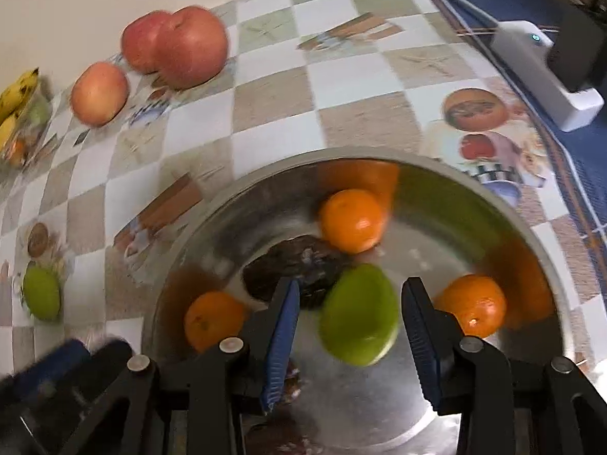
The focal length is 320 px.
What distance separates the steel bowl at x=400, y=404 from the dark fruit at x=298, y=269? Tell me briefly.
Around 9.5 centimetres, point to point.

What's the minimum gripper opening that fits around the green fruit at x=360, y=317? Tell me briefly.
Around 3.9 centimetres across.

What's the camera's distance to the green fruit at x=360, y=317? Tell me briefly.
Approximately 13.9 centimetres.

